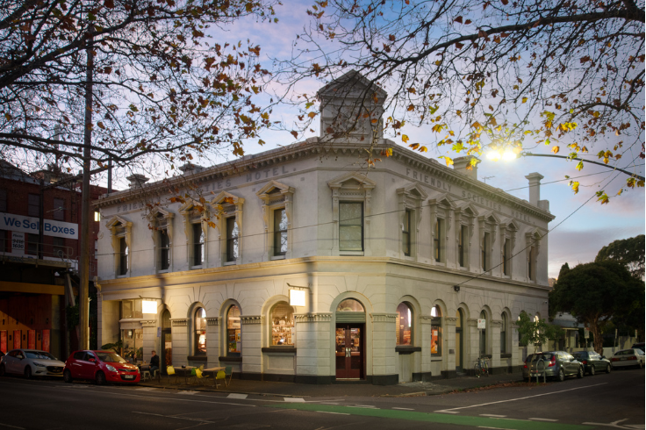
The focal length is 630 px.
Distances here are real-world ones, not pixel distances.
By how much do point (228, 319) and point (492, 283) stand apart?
599 inches

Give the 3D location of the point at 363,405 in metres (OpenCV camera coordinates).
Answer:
(1.25, 5.87, 19.42)

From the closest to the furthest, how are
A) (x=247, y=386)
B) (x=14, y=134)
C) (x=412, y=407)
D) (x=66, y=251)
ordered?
1. (x=14, y=134)
2. (x=412, y=407)
3. (x=247, y=386)
4. (x=66, y=251)

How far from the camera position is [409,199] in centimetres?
2878

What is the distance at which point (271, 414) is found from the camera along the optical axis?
16.5 m

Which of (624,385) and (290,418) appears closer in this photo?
(290,418)

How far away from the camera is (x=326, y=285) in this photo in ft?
87.6

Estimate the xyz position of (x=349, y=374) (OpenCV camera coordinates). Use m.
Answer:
(1.13, 6.75, 26.77)

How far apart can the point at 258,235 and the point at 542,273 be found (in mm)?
22792

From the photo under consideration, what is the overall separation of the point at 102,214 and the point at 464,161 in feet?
71.3

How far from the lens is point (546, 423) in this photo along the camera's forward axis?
15.1 meters

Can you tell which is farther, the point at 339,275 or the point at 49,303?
the point at 49,303

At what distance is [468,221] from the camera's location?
3372cm

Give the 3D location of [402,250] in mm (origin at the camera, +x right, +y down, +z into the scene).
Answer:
(3545, 1587, 28203)

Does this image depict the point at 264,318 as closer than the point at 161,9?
No

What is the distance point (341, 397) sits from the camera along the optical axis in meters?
22.5

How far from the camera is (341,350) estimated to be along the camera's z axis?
2689 centimetres

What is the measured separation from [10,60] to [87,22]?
169cm

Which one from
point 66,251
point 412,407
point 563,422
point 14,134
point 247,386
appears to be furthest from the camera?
point 66,251

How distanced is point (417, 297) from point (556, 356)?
8.06 m

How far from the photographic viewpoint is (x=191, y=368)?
26703 mm

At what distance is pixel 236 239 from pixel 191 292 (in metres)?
4.06

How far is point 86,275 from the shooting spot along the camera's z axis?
2825cm
